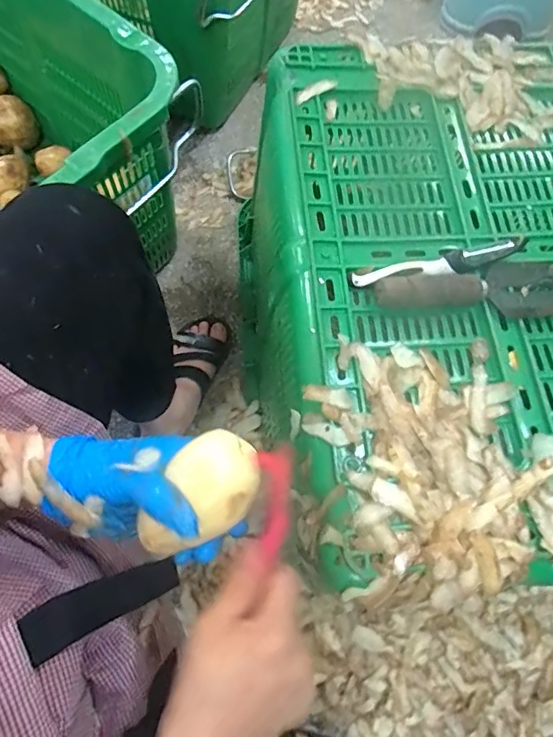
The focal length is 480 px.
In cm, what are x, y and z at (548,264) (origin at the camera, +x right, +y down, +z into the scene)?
(26.6, -10.3, 46.2)

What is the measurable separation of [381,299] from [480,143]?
9.39 inches

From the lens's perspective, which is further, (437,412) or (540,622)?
(540,622)

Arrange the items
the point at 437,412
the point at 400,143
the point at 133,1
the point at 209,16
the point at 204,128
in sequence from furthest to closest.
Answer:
1. the point at 204,128
2. the point at 133,1
3. the point at 209,16
4. the point at 400,143
5. the point at 437,412

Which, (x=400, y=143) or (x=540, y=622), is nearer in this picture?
(x=400, y=143)

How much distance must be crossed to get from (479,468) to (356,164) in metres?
0.323

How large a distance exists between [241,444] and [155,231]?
18.93 inches

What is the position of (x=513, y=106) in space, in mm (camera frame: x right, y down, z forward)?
(264, -293, 513)

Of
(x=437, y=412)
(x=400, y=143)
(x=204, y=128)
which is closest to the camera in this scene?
(x=437, y=412)

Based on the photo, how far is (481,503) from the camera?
37.9 cm

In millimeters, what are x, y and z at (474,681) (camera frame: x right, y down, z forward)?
(256, 401, 659)

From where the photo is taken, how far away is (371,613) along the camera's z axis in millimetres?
645

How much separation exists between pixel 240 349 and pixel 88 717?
0.523 meters

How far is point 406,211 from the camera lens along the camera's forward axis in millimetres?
481

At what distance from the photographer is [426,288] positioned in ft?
1.389

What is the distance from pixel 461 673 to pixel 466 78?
2.400 feet

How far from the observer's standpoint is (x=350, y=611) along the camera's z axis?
64.6 centimetres

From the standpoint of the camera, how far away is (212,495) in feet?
1.004

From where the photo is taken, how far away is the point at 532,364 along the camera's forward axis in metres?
0.440

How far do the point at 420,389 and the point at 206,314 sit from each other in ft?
1.527

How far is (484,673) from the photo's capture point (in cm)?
65.9

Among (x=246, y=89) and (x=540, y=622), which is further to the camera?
(x=246, y=89)

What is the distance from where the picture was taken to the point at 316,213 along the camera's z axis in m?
0.466
